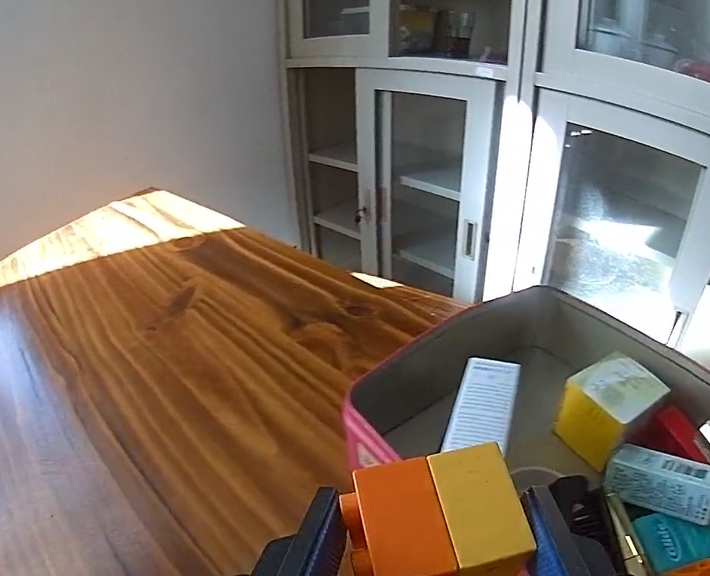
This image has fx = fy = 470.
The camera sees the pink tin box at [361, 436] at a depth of 209 millimeters.
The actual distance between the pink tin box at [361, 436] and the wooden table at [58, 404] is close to 270 millimeters.
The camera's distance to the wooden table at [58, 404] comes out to 315 millimeters.
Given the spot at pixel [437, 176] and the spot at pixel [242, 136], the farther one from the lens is the spot at pixel [242, 136].
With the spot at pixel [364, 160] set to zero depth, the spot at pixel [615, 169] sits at -520 millimeters.
